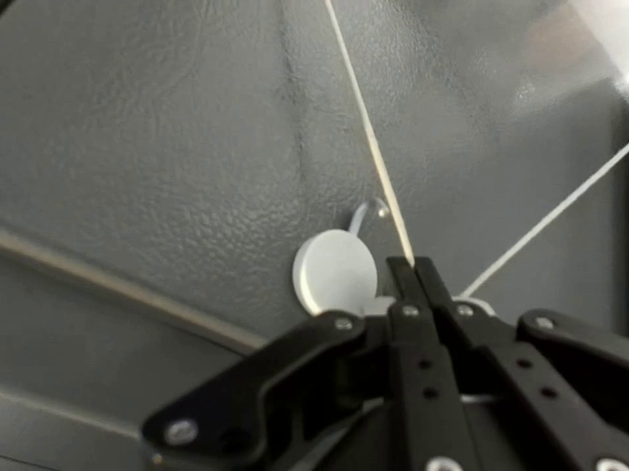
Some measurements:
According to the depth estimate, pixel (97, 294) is 141 mm from the camera.
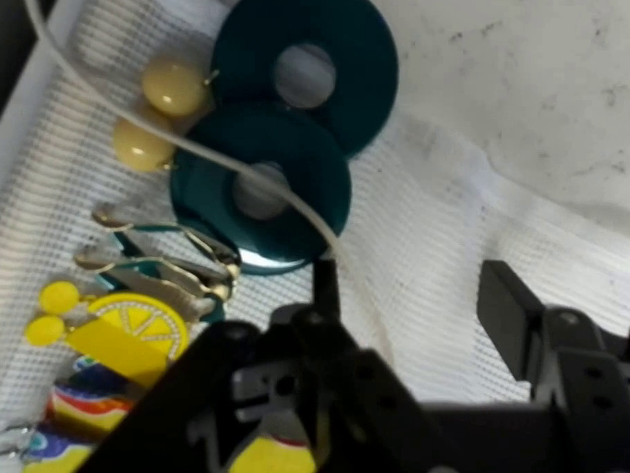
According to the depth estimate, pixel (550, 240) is 170 mm from the camera.
